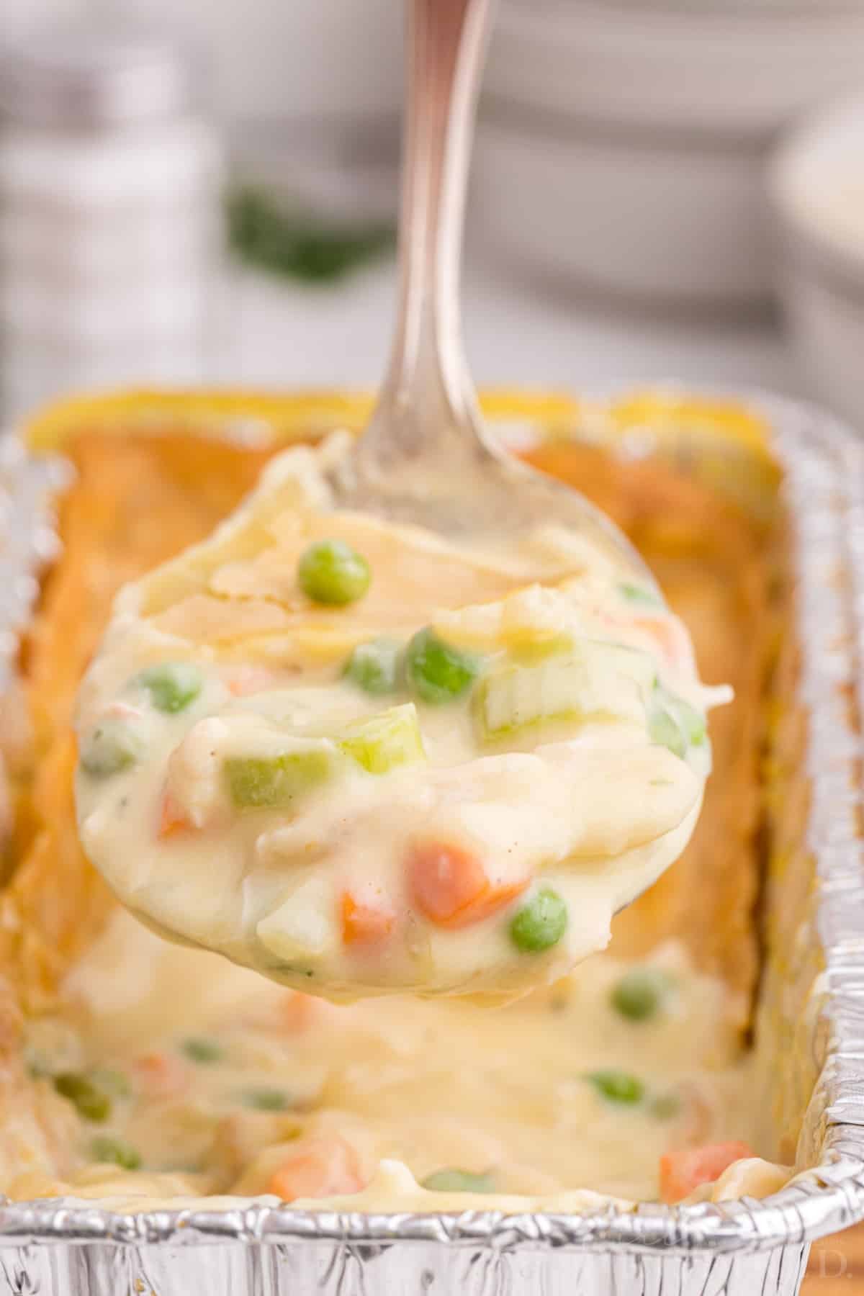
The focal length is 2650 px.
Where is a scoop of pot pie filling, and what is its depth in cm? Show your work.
Pixel: (387, 748)
Edges: (82, 727), (709, 764)
Span in pixels = √((709 − 82)² + (764 − 727)²) = 628 px
Actual span ≈ 7.2 cm
Depth = focal length × actual span / span in pixels = 2650 × 7.2 / 628 = 30.4 cm
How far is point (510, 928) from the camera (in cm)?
29.0
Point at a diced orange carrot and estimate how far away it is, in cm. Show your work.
Pixel: (455, 885)
Edges: (408, 866), (508, 903)
Span in pixels = √((508 − 408)² + (903 − 866)²) = 107 px
Actual span ≈ 1.1 cm
Depth = focal length × actual span / span in pixels = 2650 × 1.1 / 107 = 27.2 cm
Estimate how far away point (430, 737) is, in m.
0.305
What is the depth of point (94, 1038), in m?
0.350
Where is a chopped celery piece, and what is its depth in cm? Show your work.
Pixel: (564, 688)
Edges: (476, 708), (651, 670)
Span in pixels = √((651 − 476)² + (708 − 670)²) = 179 px
Actual span ≈ 2.1 cm
Depth = focal length × actual span / span in pixels = 2650 × 2.1 / 179 = 31.1 cm
